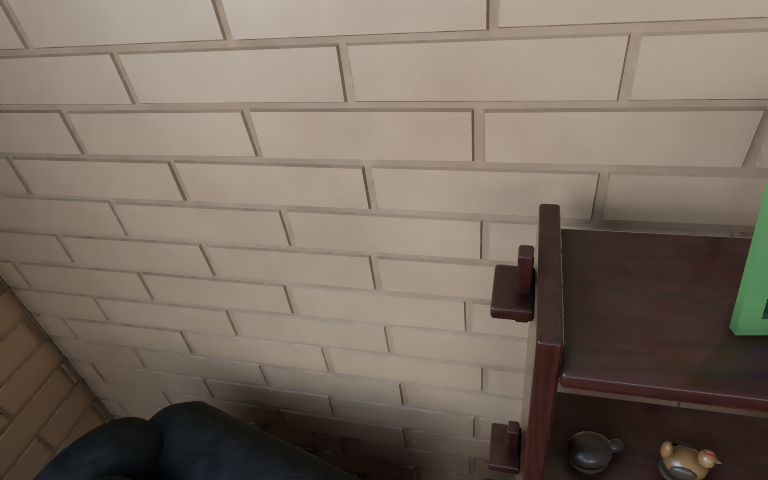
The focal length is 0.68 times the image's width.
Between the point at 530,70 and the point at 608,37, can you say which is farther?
the point at 530,70

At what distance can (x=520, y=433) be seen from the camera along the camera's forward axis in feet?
2.58

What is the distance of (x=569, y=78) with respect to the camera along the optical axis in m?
0.58

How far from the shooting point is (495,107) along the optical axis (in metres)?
0.62

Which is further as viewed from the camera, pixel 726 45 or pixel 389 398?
pixel 389 398

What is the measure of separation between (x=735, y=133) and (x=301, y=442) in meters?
1.12

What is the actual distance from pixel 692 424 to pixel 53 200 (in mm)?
1091

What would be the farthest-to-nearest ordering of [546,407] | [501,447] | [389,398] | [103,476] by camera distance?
[389,398] → [103,476] → [501,447] → [546,407]

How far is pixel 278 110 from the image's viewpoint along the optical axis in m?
0.69

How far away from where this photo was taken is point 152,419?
987 millimetres

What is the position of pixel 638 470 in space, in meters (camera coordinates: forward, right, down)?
(0.722, 0.351, 0.318)

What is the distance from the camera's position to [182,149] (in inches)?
30.35

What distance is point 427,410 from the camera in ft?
3.52

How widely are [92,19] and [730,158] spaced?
78.8cm

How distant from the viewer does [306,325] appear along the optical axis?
0.98 metres

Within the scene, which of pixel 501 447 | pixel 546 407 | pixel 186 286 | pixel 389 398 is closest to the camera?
pixel 546 407

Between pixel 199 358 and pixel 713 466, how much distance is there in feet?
3.13

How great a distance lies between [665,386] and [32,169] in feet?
3.15

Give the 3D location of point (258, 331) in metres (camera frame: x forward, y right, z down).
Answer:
(1.029, -0.246, 0.180)

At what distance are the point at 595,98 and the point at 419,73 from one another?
20.0cm

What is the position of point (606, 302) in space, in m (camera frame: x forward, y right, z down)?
(0.531, 0.226, 0.063)

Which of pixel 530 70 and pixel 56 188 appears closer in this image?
pixel 530 70

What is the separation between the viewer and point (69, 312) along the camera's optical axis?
1.15 metres
